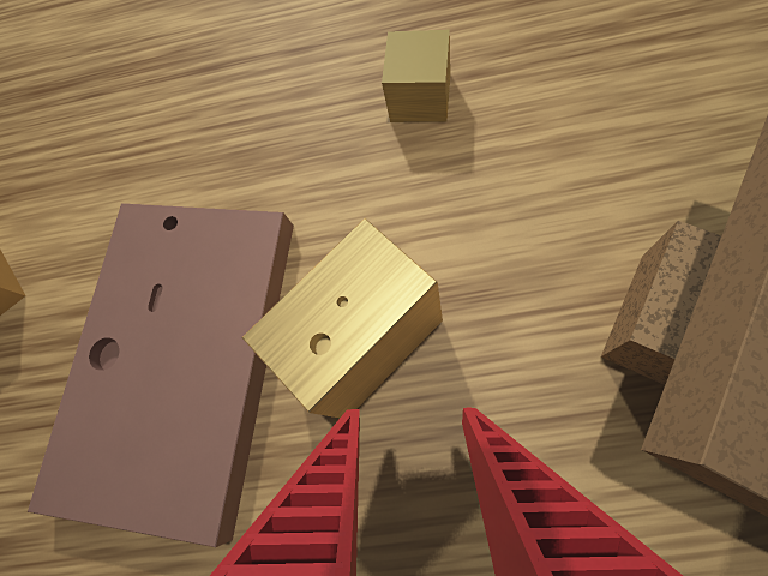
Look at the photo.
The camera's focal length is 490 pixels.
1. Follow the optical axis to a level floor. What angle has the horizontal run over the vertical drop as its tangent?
around 19 deg
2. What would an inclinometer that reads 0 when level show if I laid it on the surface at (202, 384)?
around 0 deg
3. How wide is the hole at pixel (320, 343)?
around 0.009 meters
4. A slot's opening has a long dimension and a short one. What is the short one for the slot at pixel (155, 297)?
around 0.006 meters
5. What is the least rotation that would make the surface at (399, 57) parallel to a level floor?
around 0 deg
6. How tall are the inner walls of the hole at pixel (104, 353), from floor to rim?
around 0.008 meters
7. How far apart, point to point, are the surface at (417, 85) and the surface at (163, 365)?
around 0.201 meters
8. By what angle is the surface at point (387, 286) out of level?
around 0 deg
